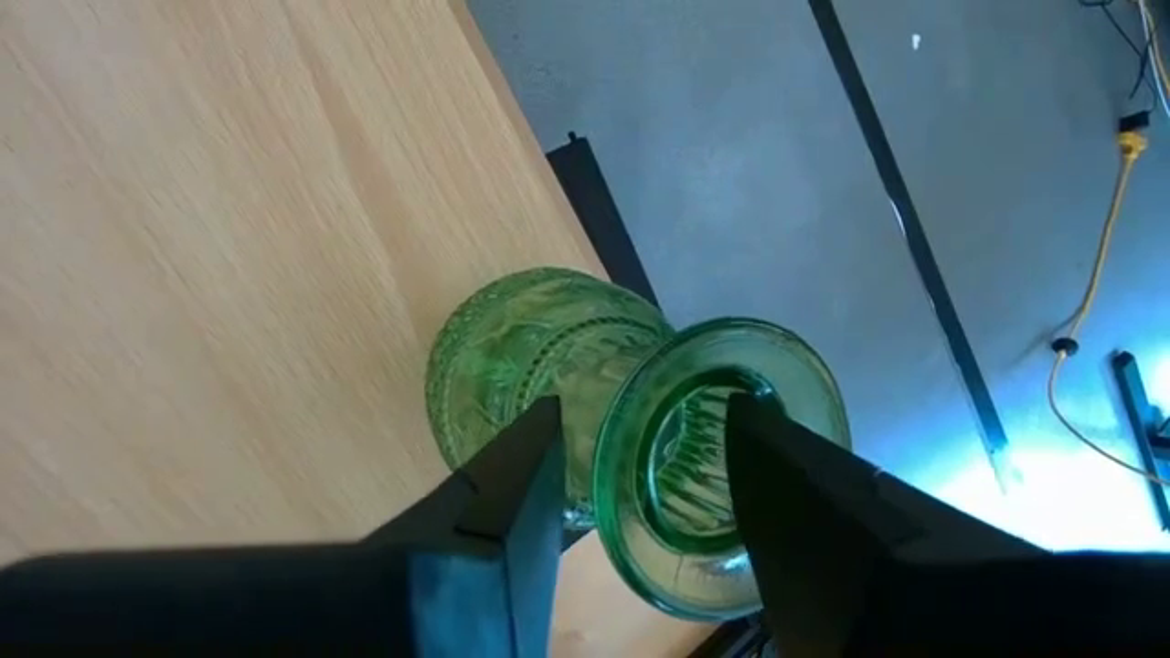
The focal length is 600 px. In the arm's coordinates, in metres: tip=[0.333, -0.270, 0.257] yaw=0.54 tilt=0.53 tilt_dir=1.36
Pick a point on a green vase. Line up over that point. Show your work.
Green vase: pixel (554, 335)
Where the gripper would land: (641, 429)
Gap right in the picture ≈ -0.004 m
Gap up in the picture ≈ 0.017 m
Picture right, in the arm's axes = (cos(yaw), sin(yaw)) = (cos(0.54), sin(0.54)) = (0.858, 0.514)
Picture up, in the arm's axes = (-sin(yaw), cos(yaw)) = (-0.514, 0.858)
Move = gap right × picture right + gap up × picture up = -0.004 × (0.858, 0.514) + 0.017 × (-0.514, 0.858) = (-0.012, 0.013) m
Goal = tip + move = (0.333, -0.270) + (-0.012, 0.013) = (0.321, -0.257) m
Length of the move = √((-0.012)² + 0.013²) = 0.018 m
Lined up before the move (within 0.02 m)? 0.018 < 0.02, so yes
